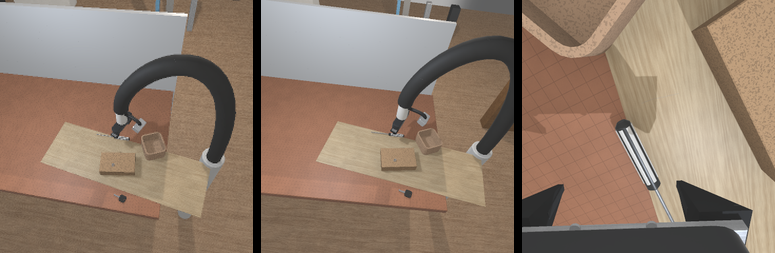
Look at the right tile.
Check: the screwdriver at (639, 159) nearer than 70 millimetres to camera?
nope
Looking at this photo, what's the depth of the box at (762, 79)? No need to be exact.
129 millimetres
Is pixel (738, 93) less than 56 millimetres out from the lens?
nope
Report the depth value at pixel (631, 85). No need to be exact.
158 millimetres
